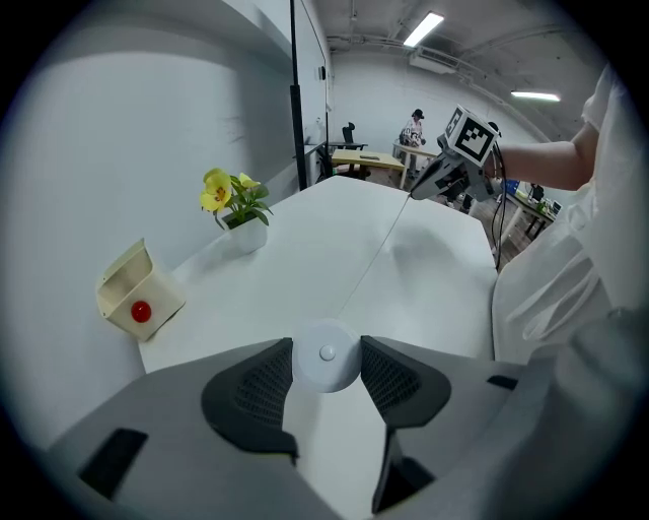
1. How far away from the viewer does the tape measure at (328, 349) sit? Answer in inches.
Maybe 3.6 inches.
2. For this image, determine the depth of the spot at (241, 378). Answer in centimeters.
I'd estimate 4.3 centimeters.
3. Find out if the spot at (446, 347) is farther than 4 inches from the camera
yes
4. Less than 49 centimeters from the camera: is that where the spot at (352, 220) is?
yes
